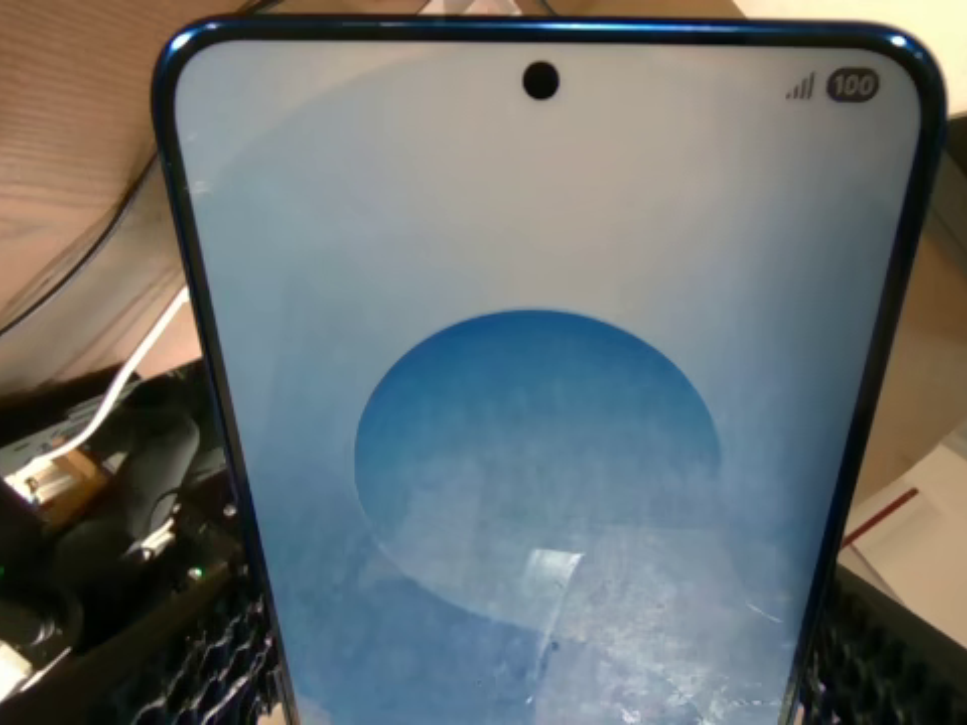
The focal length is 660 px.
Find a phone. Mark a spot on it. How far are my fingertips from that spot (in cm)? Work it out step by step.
Where the fingertips would meet: pixel (535, 595), depth ≈ 9.5 cm
Phone: pixel (546, 228), depth ≈ 7.0 cm
Ahead = object depth - fingertip depth = 7.0 - 9.5 = -2.5 cm
Right of the fingertips ≈ 0.2 cm
Down from the fingertips ≈ -4.8 cm
Total distance = √(ahead² + right² + down²) = √((-2.5)² + 0.2² + (-4.8)²) = 5.4 cm
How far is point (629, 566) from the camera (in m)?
0.086
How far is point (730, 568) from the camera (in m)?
0.085
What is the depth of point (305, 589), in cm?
8.7
